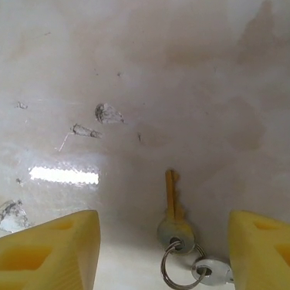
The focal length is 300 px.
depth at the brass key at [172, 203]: 0.103 m
